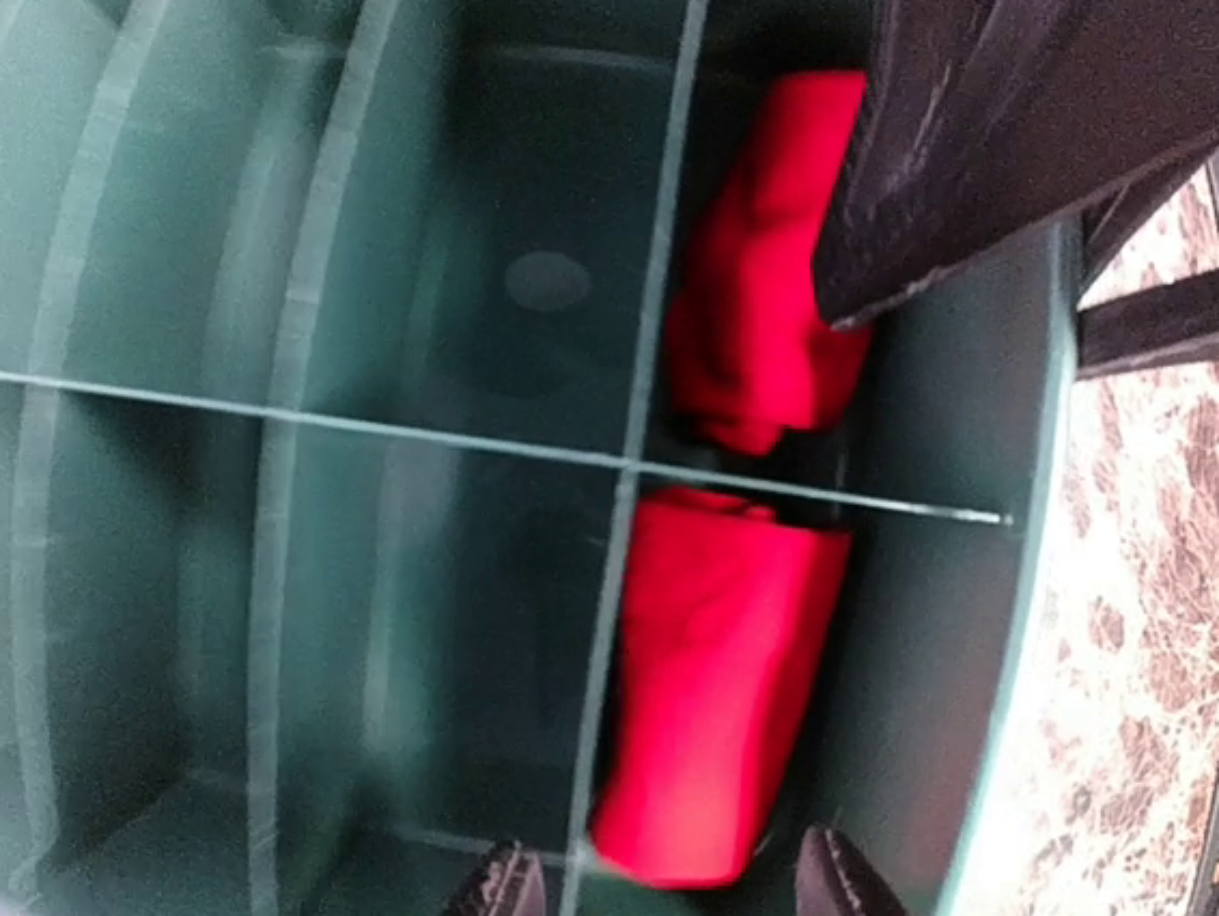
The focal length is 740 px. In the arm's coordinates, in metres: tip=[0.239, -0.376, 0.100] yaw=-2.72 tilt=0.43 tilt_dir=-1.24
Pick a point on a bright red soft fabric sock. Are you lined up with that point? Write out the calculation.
Bright red soft fabric sock: at (731, 593)
Spot straight below the gripper: (655, 735)
Error right in the picture ≈ 0.015 m
Error up in the picture ≈ 0.029 m
Picture right, in the arm's axes = (cos(yaw), sin(yaw)) = (cos(-2.72), sin(-2.72)) = (-0.912, -0.409)
Picture up, in the arm's axes = (-sin(yaw), cos(yaw)) = (0.409, -0.912)
Move = error right · picture right + error up · picture up = 0.015 · (-0.912, -0.409) + 0.029 · (0.409, -0.912) = (-0.002, -0.033) m
New position = tip + move = (0.239, -0.376) + (-0.002, -0.033) = (0.237, -0.409) m
Distance to move = √((-0.002)² + (-0.033)²) = 0.033 m
Lined up (within 0.02 m)? 0.033 ≥ 0.02, so no
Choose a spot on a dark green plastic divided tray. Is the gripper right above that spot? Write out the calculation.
Dark green plastic divided tray: at (334, 223)
Spot straight below the gripper: (655, 735)
Error right in the picture ≈ -0.055 m
Error up in the picture ≈ 0.097 m
Picture right, in the arm's axes = (cos(yaw), sin(yaw)) = (cos(-2.72), sin(-2.72)) = (-0.912, -0.409)
Picture up, in the arm's axes = (-sin(yaw), cos(yaw)) = (0.409, -0.912)
Move = error right · picture right + error up · picture up = -0.055 · (-0.912, -0.409) + 0.097 · (0.409, -0.912) = (0.090, -0.066) m
New position = tip + move = (0.239, -0.376) + (0.090, -0.066) = (0.329, -0.442) m
Distance to move = √(0.090² + (-0.066)²) = 0.112 m
Lined up (within 0.02 m)? 0.112 ≥ 0.02, so no
